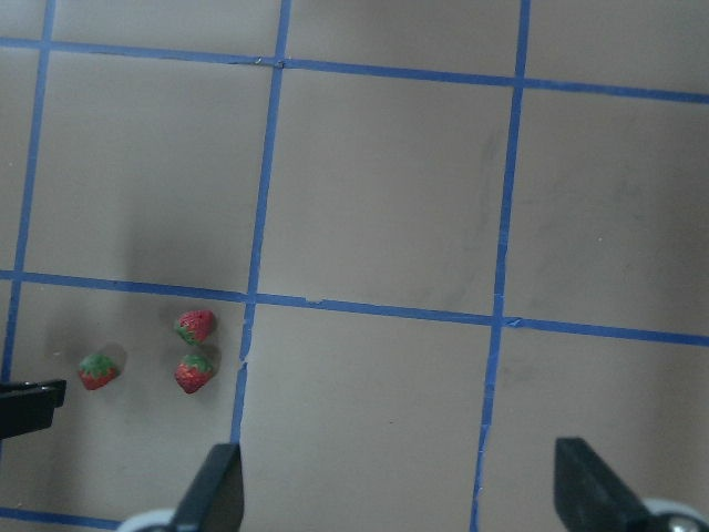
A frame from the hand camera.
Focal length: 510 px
[INFO] distance camera to the spot at (85, 436) (cm): 50.7
[INFO] lens-to-spot at (665, 135) distance (cm): 50.5
[INFO] the spot at (530, 80) to the spot at (18, 197) dist (cm): 52.7
